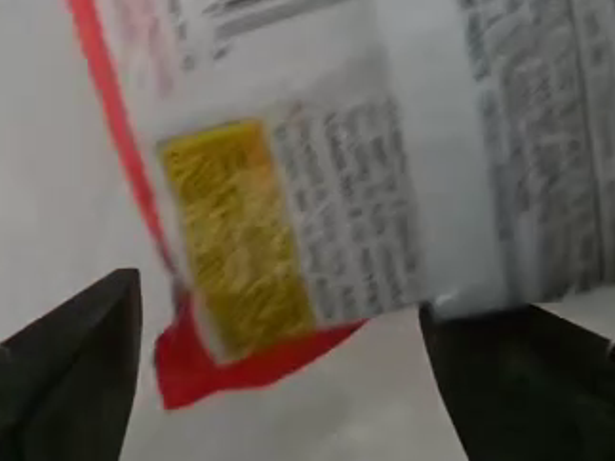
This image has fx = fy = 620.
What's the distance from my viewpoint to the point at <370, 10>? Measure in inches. 2.5
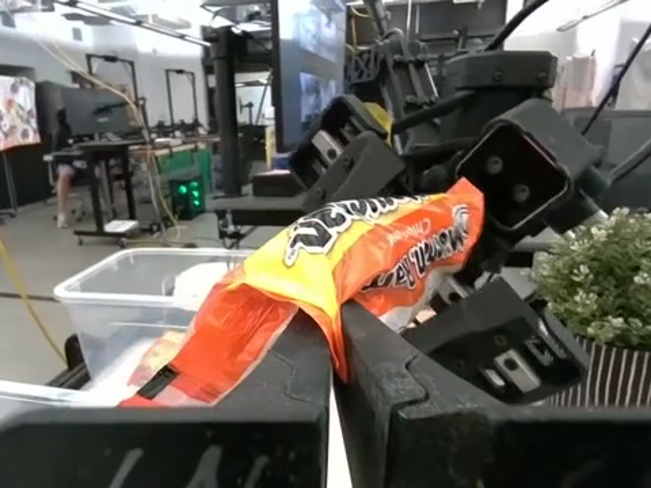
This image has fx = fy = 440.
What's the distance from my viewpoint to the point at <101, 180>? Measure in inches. 163.2
